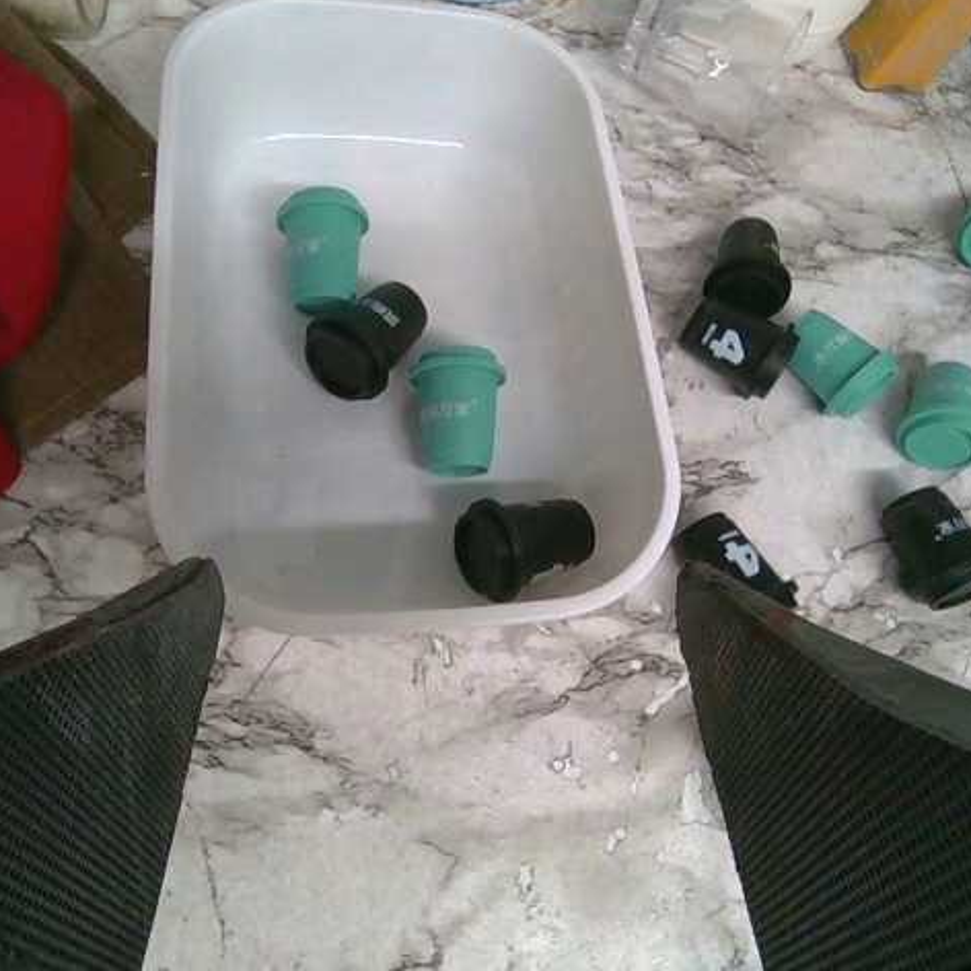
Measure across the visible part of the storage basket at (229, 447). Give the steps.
Real span ≈ 16.0 cm
Opposite edges: (151, 314), (646, 314)
Span in the image = 646 − 151 = 495 px
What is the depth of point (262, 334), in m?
0.316
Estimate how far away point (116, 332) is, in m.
0.306
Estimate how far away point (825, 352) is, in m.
0.336
